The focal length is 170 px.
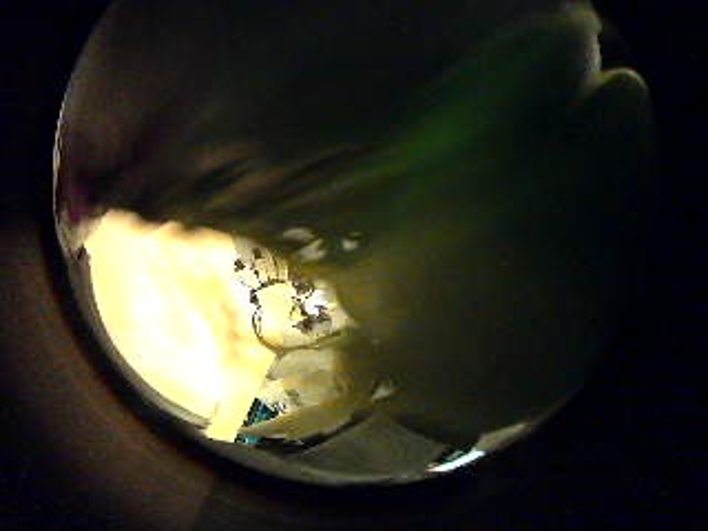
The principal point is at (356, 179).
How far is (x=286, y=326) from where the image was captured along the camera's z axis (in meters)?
0.25
